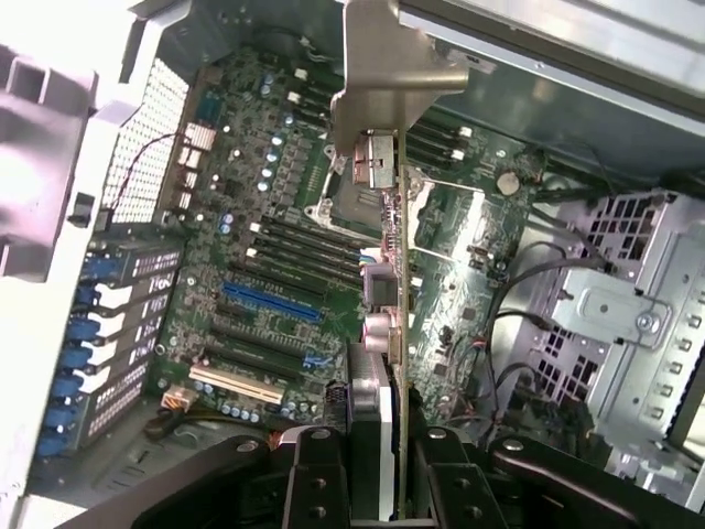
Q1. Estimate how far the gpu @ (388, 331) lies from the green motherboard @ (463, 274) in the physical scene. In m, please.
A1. 0.277

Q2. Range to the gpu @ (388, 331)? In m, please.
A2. 0.133

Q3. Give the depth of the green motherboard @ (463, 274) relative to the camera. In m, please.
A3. 0.395

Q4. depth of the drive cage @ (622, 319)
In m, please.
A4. 0.322

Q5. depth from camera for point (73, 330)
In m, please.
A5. 0.270

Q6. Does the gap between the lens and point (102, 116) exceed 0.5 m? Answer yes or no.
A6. no

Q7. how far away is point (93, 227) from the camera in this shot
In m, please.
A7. 0.237

